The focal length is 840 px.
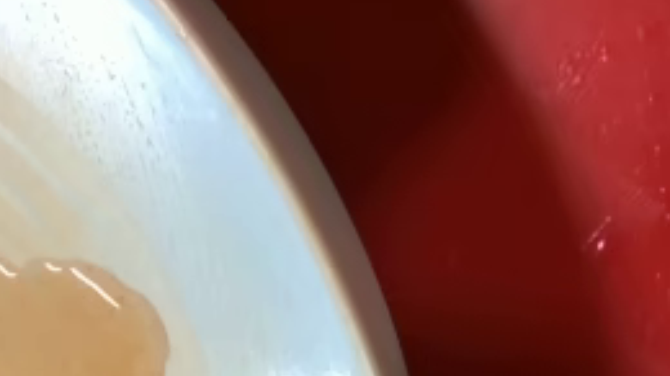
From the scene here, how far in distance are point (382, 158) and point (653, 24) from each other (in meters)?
0.031

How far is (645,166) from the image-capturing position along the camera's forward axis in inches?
3.02

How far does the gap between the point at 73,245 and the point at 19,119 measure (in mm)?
17

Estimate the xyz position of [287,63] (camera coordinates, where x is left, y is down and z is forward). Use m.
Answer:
(0.005, -0.013, 0.091)

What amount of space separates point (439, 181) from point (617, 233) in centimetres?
1.9

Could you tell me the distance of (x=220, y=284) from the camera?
0.100m

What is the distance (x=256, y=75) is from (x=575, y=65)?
34mm

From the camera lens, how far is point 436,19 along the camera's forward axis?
82mm

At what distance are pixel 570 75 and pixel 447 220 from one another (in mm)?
20

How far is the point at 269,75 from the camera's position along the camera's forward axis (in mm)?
92

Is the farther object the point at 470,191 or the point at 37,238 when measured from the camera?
the point at 37,238

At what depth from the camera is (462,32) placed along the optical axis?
8.1 cm

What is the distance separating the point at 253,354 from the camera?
3.95 inches

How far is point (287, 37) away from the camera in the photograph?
0.090 meters

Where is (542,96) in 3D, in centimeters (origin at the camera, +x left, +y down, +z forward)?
(-2.0, -0.9, 7.9)

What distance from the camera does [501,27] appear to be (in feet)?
0.260

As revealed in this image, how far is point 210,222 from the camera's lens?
3.84 inches

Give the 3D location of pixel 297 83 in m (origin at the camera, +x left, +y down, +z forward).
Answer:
(0.004, -0.011, 0.091)

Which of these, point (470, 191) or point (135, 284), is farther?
point (135, 284)
